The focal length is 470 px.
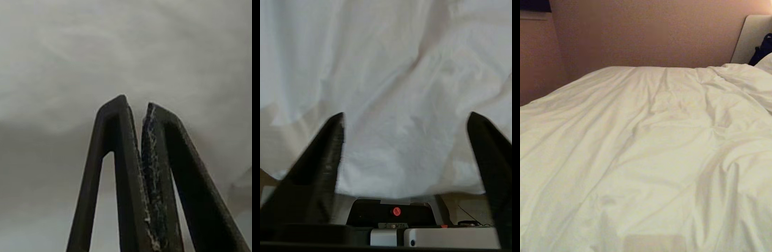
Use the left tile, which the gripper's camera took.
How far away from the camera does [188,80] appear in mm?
165

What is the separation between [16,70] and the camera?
163 mm

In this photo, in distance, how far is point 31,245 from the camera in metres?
0.193

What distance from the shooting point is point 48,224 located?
0.626 ft

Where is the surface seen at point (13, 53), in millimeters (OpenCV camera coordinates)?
(-39, -25, 163)

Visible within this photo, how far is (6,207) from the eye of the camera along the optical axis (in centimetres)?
18.6

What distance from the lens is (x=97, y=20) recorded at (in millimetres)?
160

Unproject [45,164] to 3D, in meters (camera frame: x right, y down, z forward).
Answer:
(-0.031, 0.015, 0.177)

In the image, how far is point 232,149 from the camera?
0.184m

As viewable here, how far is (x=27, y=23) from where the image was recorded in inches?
6.40

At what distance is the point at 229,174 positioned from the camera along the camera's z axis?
0.193 meters
